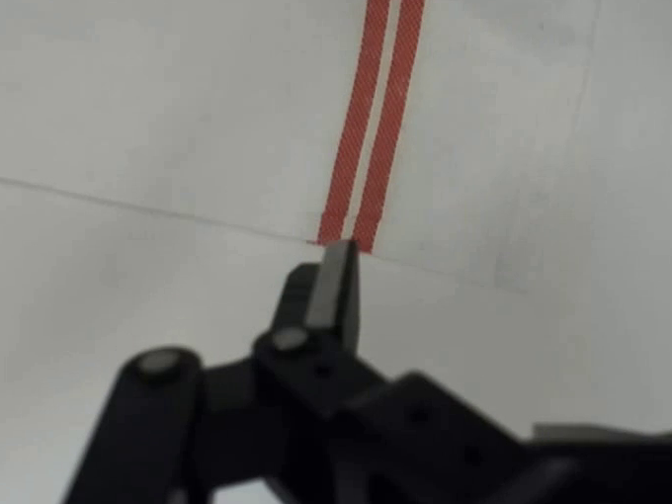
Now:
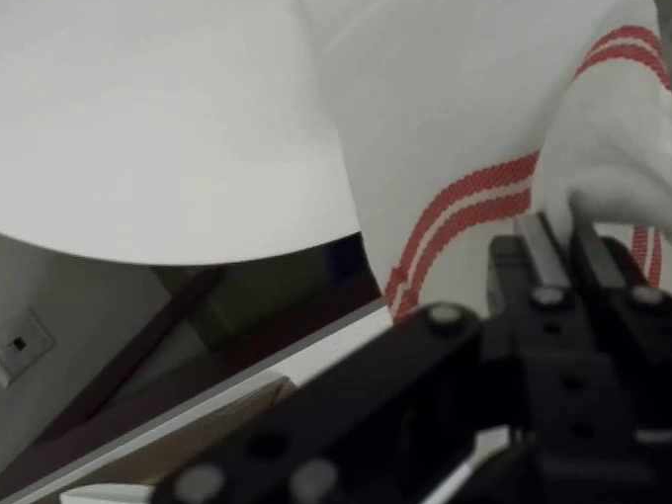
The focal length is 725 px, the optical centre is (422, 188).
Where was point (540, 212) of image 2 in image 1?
moved
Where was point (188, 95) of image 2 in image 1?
out of view
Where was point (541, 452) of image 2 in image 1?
on the gripper
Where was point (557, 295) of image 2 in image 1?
on the gripper
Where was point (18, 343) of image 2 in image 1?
out of view
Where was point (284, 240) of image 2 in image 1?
out of view
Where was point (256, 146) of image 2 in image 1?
out of view
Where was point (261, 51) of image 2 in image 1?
out of view
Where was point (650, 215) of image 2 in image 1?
moved
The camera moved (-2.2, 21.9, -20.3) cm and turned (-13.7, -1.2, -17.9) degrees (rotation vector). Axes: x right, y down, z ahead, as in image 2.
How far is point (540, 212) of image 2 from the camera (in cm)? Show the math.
Match in image 1: it moved, so can't triangulate
Estimated depth ≈ 17.1 cm
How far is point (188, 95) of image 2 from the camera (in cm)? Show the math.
Match in image 1: out of view, so can't triangulate
Estimated depth ≈ 60.7 cm
